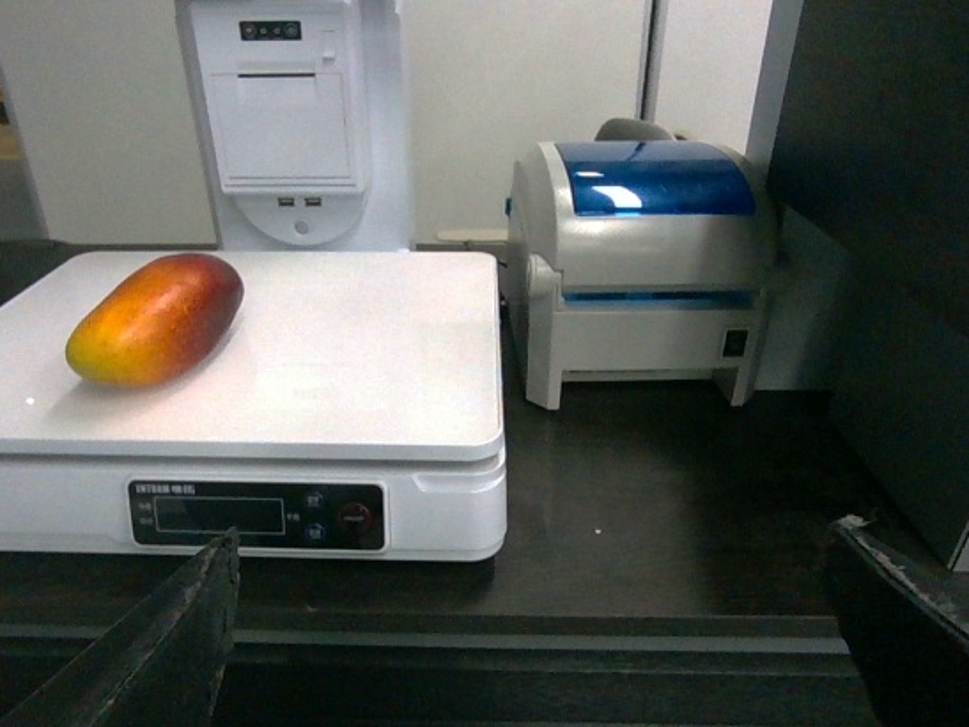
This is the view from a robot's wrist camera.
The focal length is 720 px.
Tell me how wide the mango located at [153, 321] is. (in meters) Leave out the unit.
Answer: 0.060
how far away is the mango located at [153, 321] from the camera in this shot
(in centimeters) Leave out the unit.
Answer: 37.6
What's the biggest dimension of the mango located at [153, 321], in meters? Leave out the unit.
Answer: 0.104
